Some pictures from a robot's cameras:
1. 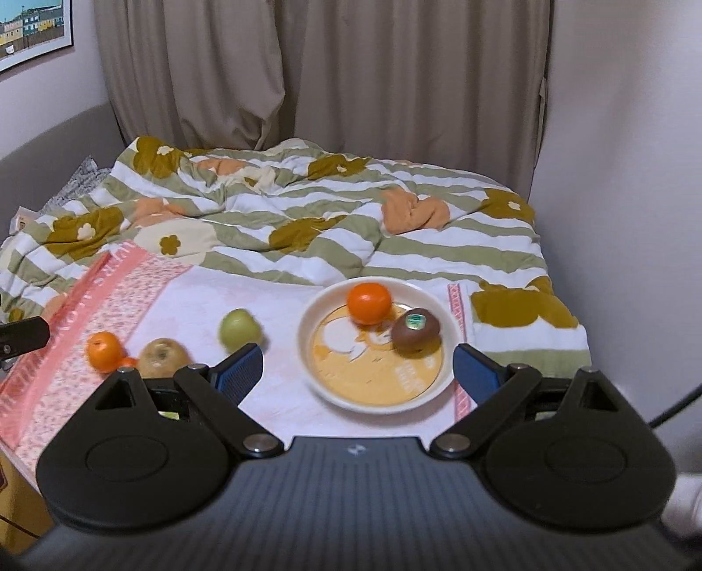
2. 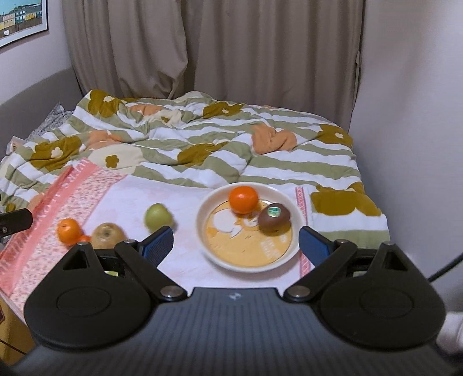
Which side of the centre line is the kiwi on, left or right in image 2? left
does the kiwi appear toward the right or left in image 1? left
